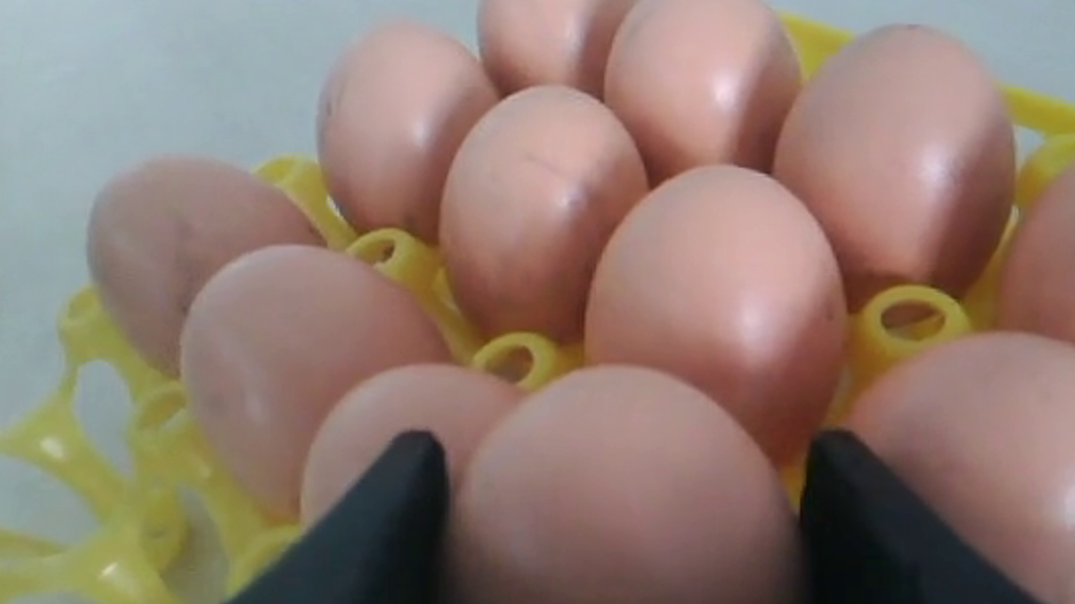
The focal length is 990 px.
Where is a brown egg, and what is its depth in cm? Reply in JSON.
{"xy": [621, 564], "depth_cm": 9.1}
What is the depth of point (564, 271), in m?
0.189
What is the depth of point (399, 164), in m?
0.222
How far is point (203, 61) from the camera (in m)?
0.407
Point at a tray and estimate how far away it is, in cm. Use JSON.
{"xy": [910, 326], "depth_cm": 16.9}
